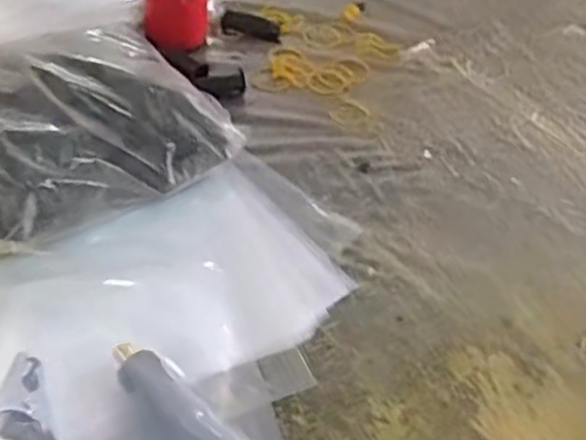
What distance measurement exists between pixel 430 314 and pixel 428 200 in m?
0.119

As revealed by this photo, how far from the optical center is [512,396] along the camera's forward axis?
456 mm

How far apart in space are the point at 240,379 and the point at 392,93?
1.205ft

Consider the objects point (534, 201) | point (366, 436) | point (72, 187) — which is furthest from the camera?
point (534, 201)

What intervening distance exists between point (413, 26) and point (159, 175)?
393 millimetres

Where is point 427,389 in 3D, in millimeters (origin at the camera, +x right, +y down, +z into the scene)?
(89, 113, 450)

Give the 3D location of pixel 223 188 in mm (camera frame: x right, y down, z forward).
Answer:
(-57, -26, 552)

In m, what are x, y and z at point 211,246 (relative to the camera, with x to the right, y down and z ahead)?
(-0.062, 0.020, 0.506)

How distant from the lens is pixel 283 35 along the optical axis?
74.0 cm

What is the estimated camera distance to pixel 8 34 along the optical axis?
0.670 metres

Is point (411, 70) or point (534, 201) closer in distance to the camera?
point (534, 201)

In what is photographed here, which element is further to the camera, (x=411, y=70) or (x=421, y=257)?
(x=411, y=70)

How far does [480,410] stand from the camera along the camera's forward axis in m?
0.444

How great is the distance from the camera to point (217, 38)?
0.722m

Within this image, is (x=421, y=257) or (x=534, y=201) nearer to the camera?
(x=421, y=257)

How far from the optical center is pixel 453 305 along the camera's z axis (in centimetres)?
50.4

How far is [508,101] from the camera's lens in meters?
0.700

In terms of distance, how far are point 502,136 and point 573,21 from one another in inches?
10.18

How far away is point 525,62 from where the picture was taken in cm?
75.6

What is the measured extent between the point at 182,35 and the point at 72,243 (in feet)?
0.959

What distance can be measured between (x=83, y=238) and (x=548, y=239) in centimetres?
37.0

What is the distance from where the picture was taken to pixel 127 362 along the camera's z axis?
40.7 cm

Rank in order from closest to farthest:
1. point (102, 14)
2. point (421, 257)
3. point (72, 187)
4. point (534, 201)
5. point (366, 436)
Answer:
point (366, 436)
point (72, 187)
point (421, 257)
point (534, 201)
point (102, 14)
